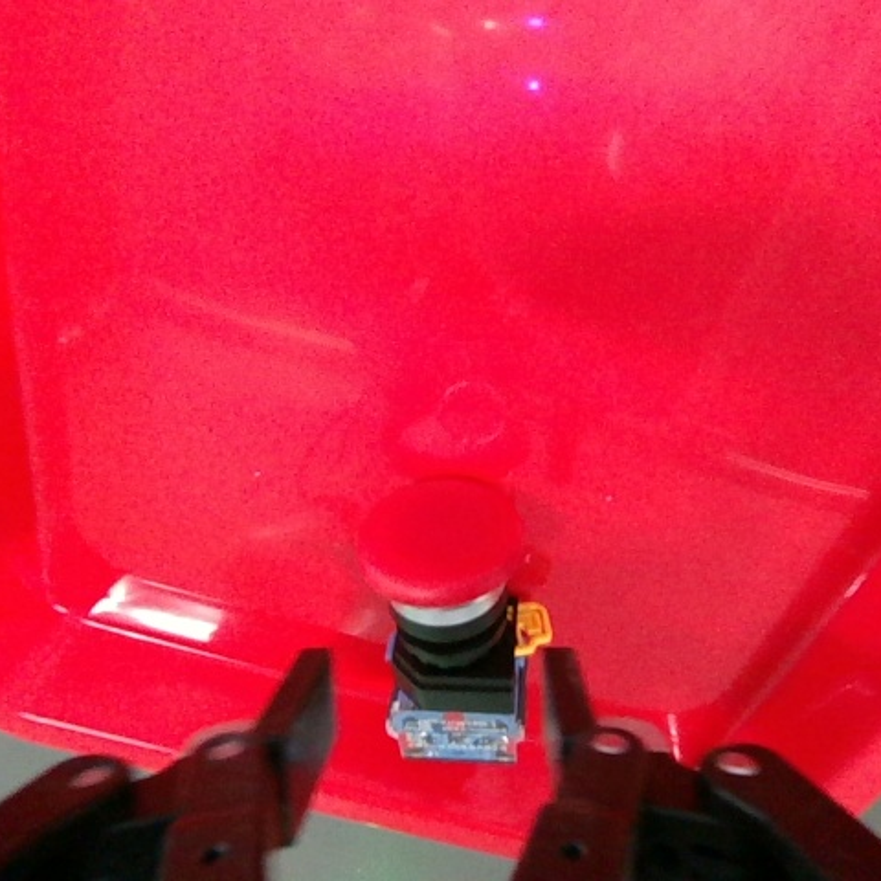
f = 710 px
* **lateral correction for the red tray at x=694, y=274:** right
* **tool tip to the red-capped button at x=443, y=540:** 4.1 cm
